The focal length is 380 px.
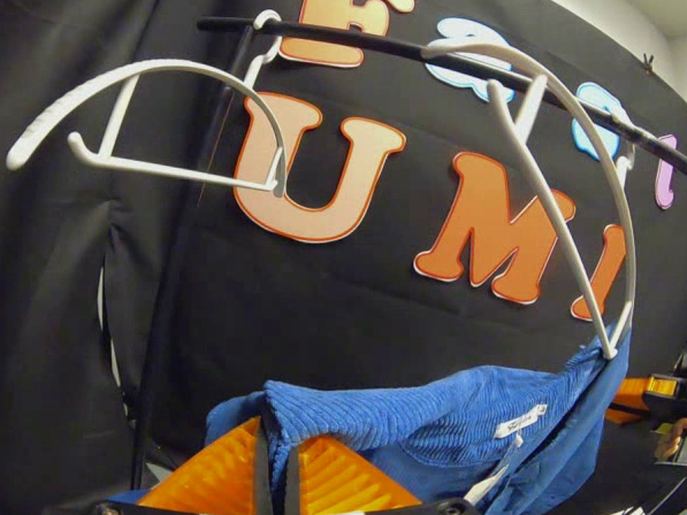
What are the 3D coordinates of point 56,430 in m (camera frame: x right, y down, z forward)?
(-0.642, 0.485, 0.574)

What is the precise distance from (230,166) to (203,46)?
0.320 meters

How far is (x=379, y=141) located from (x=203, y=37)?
0.467 meters

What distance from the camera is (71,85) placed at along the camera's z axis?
1.418 feet

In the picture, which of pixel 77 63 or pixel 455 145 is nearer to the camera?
pixel 77 63

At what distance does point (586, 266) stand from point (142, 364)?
3.950 feet

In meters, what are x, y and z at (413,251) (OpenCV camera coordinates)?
(0.145, -0.014, 0.744)

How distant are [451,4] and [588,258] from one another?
2.545 ft

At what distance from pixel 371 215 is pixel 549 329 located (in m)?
0.589

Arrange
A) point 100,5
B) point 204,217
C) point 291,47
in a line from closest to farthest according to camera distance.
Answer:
1. point 100,5
2. point 291,47
3. point 204,217

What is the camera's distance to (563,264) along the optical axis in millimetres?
796

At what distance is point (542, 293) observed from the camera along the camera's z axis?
2.634ft

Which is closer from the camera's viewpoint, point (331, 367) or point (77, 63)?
point (77, 63)

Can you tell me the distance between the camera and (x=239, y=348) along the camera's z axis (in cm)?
82.5

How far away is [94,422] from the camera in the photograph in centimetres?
72.3

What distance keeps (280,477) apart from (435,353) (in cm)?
77.2

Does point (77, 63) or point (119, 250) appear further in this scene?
point (119, 250)

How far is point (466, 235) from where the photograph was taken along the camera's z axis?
0.739 metres

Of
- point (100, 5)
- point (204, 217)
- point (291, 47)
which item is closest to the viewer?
point (100, 5)

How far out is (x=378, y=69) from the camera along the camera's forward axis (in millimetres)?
653

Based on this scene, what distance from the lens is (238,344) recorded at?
82.3 centimetres

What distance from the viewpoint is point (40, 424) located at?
0.521 metres

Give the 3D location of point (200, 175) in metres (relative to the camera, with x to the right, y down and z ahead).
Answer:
(-0.114, -0.076, 0.275)
